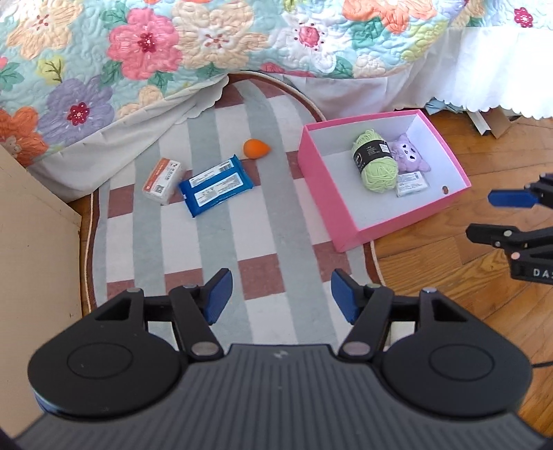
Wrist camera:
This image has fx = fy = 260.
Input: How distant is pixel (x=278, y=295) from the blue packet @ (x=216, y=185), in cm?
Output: 22.2 centimeters
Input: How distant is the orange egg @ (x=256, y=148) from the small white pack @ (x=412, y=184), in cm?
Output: 32.8 centimeters
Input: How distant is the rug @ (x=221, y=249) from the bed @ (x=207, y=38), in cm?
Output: 35.5 centimeters
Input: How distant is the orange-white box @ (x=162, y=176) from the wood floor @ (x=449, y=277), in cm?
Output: 60.1 centimeters
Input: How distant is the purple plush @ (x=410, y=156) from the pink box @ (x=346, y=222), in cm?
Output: 26.2 centimeters
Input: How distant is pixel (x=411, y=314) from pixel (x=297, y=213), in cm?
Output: 38.5 centimeters
